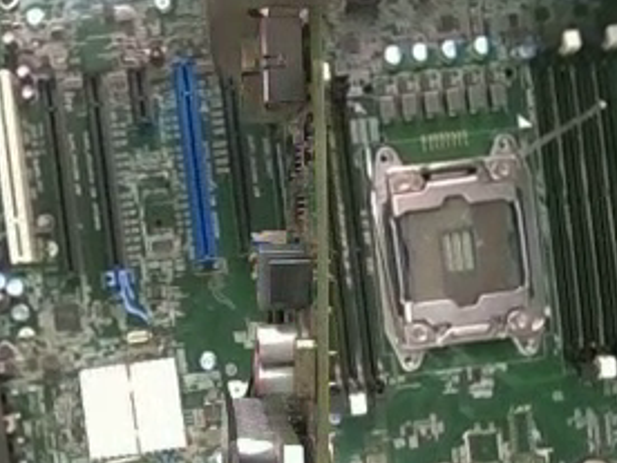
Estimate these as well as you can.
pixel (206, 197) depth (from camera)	0.400 meters
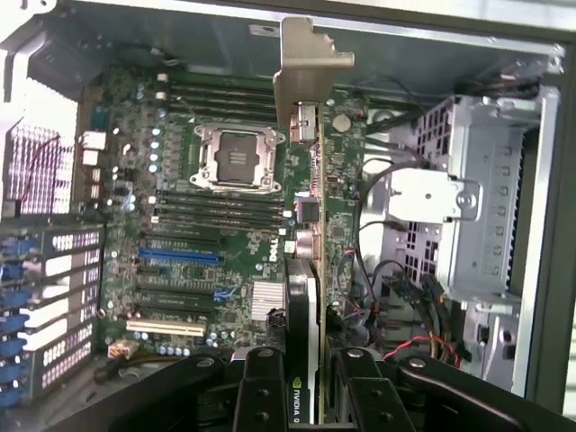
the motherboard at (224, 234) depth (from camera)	0.403 meters
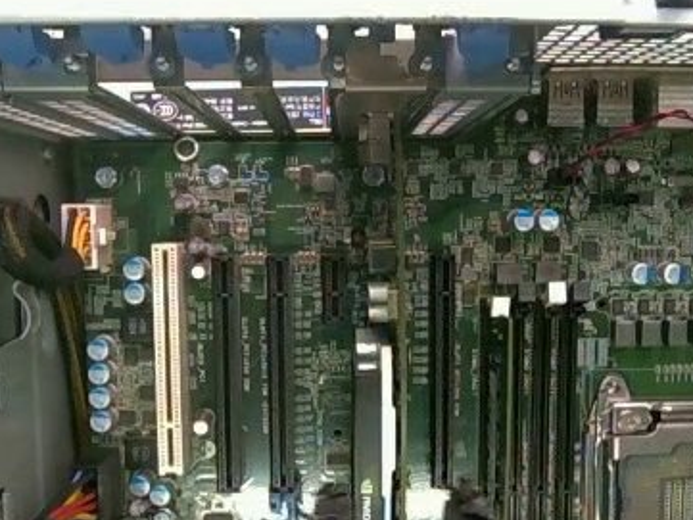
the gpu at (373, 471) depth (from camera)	0.218 meters
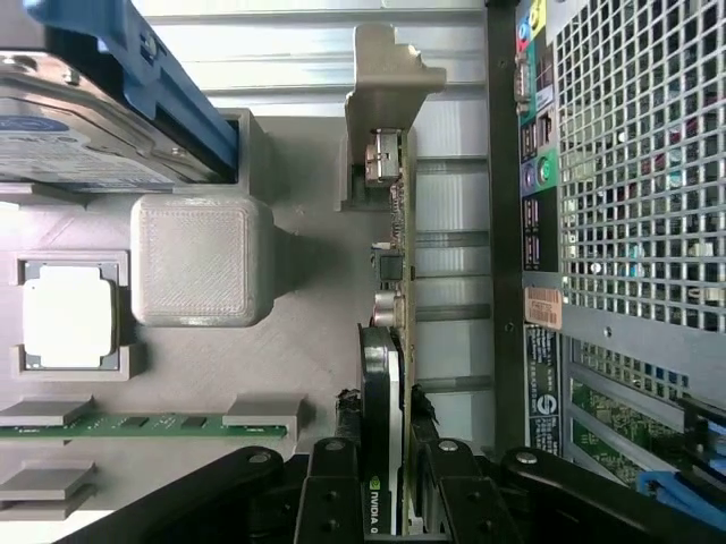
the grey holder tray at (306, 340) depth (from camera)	0.238 meters
